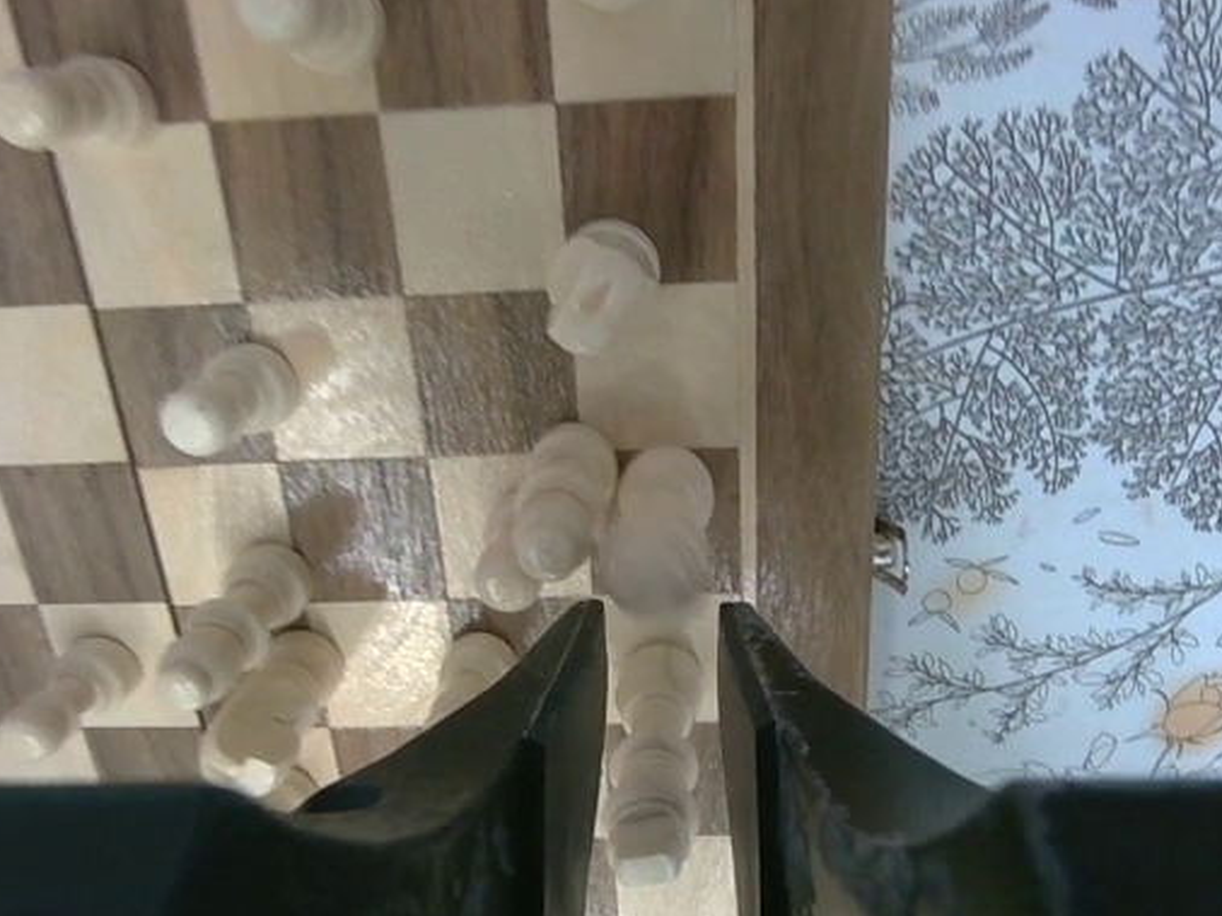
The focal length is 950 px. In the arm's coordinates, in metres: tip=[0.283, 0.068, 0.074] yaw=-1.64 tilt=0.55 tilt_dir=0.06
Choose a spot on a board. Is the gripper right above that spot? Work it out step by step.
Board: at (815, 281)
Where the gripper would land: (657, 622)
Error right in the picture: about 0.026 m
Error up in the picture: about 0.050 m
Picture right, in the arm's axes = (cos(yaw), sin(yaw)) = (cos(-1.64), sin(-1.64)) = (-0.069, -0.998)
Picture up, in the arm's axes = (-sin(yaw), cos(yaw)) = (0.998, -0.069)
Move = error right * picture right + error up * picture up = 0.026 * (-0.069, -0.998) + 0.050 * (0.998, -0.069) = (0.048, -0.029) m
New position = tip + move = (0.283, 0.068) + (0.048, -0.029) = (0.331, 0.039) m
Distance to move = sqrt(0.048^2 + (-0.029)^2) = 0.056 m
Lined up (within 0.02 m)? 0.056 >= 0.02, so no
